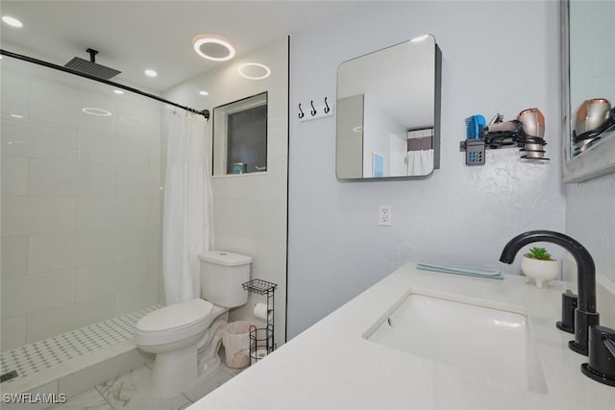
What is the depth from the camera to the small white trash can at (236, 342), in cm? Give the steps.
Edges: (236, 320), (235, 368)
Actual size across the line of sight ~ 34.0 cm
Size in the image = sqrt((236 - 235)**2 + (368 - 320)**2) = 48 px
Focal length ~ 270 px
Depth = focal length * actual size / size in the image = 270 * 34.0 / 48 = 191.2 cm
